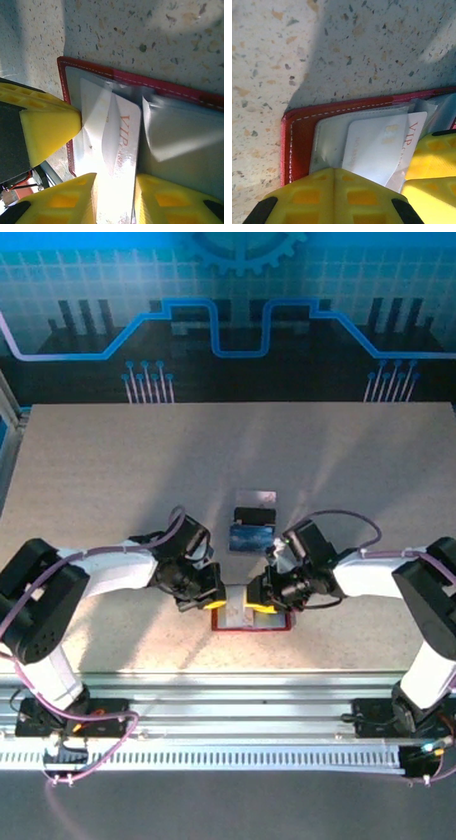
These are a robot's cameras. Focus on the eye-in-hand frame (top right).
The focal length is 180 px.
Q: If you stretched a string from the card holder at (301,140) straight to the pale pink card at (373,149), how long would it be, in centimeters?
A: 4.5 cm
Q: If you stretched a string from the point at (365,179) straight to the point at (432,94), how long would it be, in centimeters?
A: 7.7 cm
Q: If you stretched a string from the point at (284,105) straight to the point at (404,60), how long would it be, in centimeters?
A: 6.3 cm
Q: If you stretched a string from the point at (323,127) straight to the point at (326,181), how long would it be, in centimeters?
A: 2.2 cm
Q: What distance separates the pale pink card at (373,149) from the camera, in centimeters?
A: 10.1 cm
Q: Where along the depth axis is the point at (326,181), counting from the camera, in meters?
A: 0.075 m
